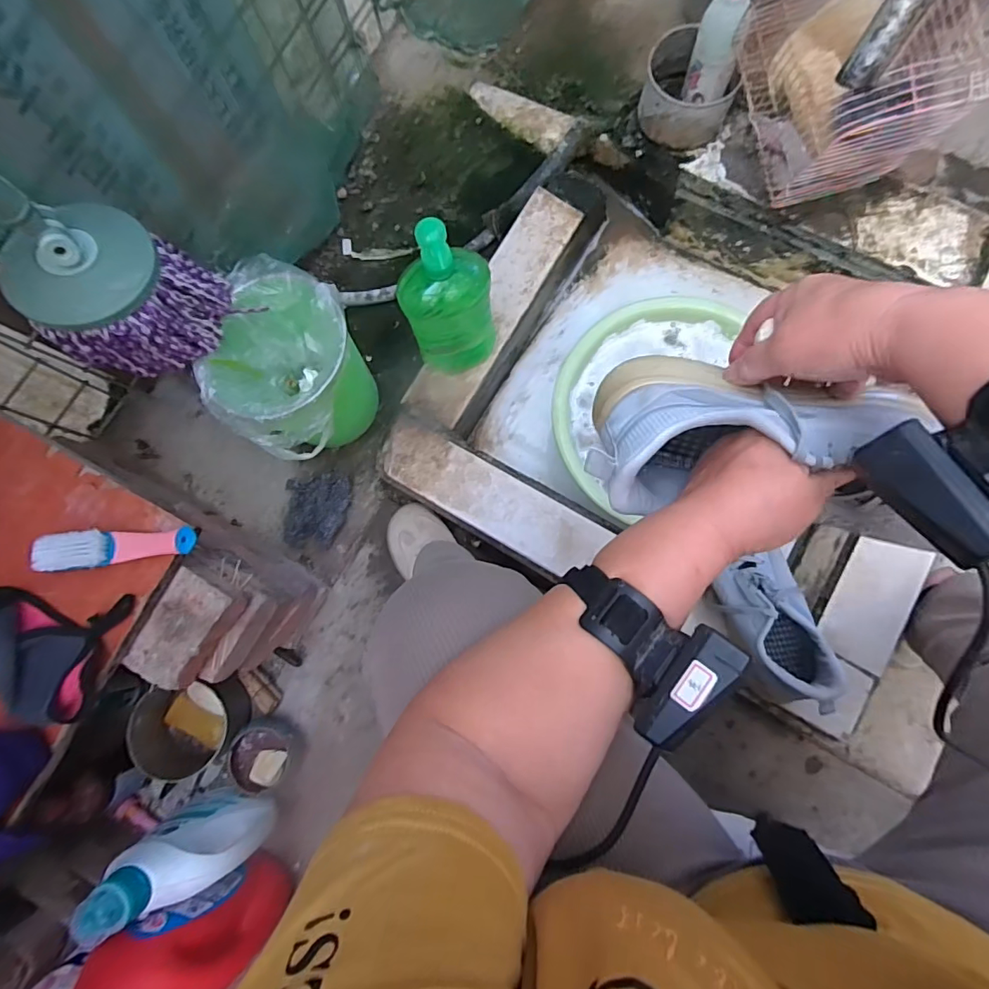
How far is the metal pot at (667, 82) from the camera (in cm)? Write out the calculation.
Endpoints: (688, 23), (688, 150)
Real size ≈ 19.4 cm
Size in the image = 150 - 23 = 127 px
Focal length ≈ 510 px
Distance = focal length * real size / size in the image = 510 * 19.4 / 127 = 77.9 cm
